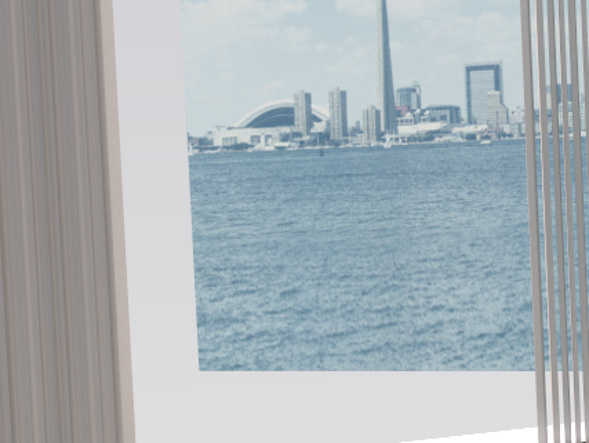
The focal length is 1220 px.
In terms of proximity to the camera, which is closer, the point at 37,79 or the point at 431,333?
the point at 37,79

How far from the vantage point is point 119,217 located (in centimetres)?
258

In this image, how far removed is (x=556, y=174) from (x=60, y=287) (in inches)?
44.5

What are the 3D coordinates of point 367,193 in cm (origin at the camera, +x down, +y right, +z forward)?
(-74, 195, 3243)

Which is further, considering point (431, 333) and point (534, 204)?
point (431, 333)

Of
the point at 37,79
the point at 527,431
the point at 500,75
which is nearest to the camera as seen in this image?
the point at 37,79

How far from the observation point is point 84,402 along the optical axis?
259cm

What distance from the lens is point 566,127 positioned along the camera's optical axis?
2771mm

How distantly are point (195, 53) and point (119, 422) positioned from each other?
31500 millimetres

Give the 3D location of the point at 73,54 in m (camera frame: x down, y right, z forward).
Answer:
(-0.34, -0.45, 2.51)

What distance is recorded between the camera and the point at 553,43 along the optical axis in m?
2.76

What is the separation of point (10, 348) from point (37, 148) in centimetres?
41

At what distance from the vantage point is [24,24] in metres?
2.49

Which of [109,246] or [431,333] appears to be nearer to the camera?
[109,246]

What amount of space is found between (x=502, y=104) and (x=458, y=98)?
116cm

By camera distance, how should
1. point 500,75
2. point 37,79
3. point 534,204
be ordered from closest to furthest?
point 37,79, point 534,204, point 500,75

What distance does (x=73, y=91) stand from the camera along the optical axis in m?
2.52

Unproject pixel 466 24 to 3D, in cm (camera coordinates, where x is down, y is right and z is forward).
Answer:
(-510, 446, 3137)

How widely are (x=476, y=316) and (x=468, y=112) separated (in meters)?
5.32

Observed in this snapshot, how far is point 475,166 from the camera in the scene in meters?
31.5

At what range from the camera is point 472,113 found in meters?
31.5

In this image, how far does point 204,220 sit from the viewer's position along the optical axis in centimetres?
3382

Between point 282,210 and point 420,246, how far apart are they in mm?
3902
